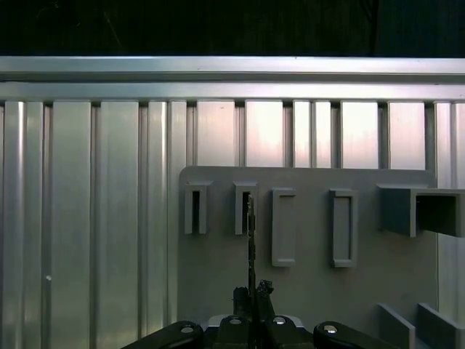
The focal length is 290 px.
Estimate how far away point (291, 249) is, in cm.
21.8
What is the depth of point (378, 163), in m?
0.236
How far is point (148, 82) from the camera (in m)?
0.242
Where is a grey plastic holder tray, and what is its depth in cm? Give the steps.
Location: (338, 252)
Endpoints: (178, 254), (435, 259)
Size in the image = sqrt((435 - 178)**2 + (259 - 254)**2) = 257 px
Real size ~ 20.6 cm
Distance from the camera = focal length * real size / size in the image = 290 * 20.6 / 257 = 23.2 cm
